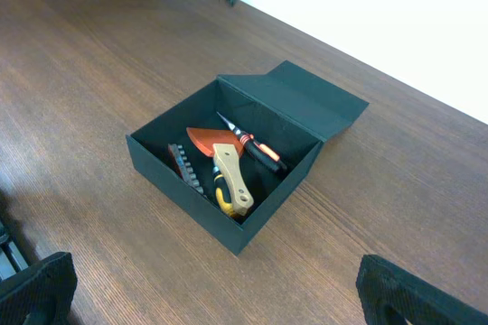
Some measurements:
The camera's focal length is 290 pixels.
the screwdriver @ x=261, y=153 along-axis offset from fingertips:
34 centimeters
the box @ x=284, y=105 L/R of the jaws:
right
lateral move to align with the screwdriver @ x=261, y=153:
right 7 centimeters
the box @ x=284, y=105 forward distance from tips along the approach axis:
39 centimeters
